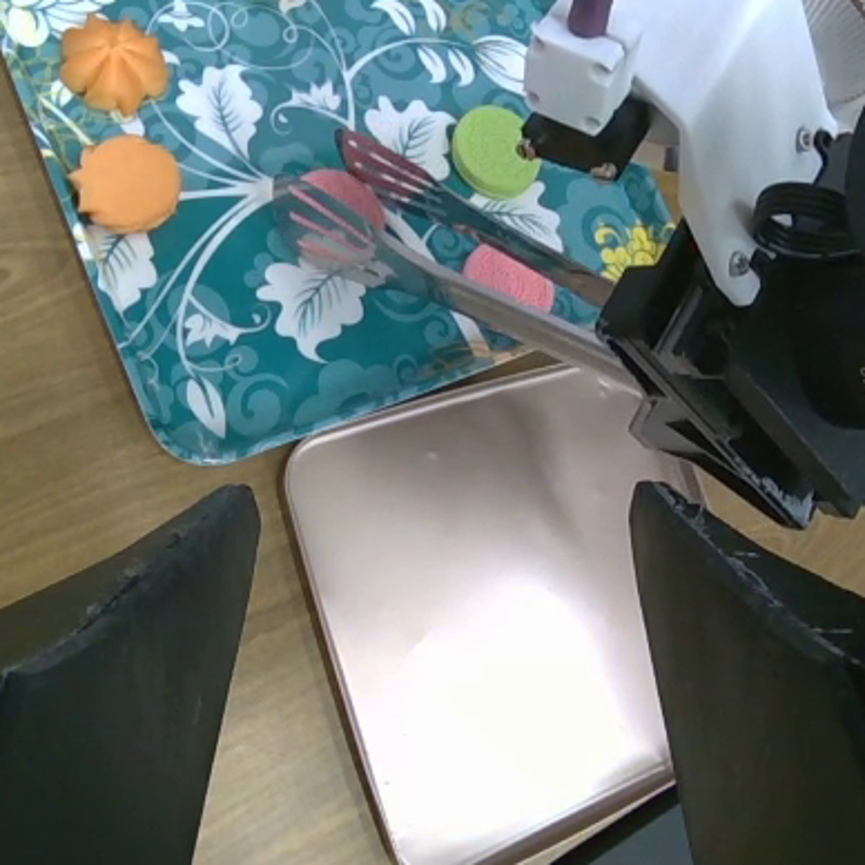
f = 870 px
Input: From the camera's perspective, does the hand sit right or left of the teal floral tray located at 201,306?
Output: right
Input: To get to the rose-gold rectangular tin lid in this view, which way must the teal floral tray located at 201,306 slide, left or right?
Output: right
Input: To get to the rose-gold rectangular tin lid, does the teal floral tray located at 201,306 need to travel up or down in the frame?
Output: down
